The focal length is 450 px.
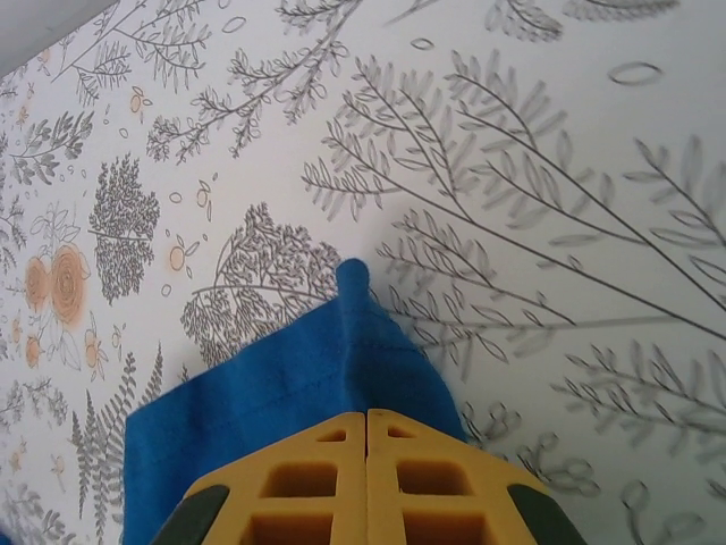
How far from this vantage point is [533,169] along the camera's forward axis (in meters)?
0.091

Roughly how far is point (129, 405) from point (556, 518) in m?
0.177

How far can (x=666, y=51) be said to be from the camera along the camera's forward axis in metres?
0.078

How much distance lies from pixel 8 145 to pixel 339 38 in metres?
0.263

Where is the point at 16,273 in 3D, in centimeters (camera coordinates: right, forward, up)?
(-20.7, 26.3, -0.1)

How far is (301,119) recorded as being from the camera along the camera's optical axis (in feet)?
0.423

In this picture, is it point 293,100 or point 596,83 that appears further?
point 293,100

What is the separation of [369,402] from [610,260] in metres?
0.058

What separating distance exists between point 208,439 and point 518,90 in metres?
0.131

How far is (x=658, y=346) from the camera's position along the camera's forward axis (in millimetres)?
78

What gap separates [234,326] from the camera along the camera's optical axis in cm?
14.5

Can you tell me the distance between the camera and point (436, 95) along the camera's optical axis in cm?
10.4

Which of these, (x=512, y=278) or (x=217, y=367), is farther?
(x=217, y=367)

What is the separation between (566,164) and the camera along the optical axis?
0.285ft

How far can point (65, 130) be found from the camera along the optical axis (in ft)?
0.741

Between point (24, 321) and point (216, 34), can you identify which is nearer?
point (216, 34)

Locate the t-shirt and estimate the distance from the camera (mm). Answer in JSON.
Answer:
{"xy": [260, 392], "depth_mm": 131}

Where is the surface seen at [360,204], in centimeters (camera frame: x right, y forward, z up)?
(-0.1, 11.6, 1.7)
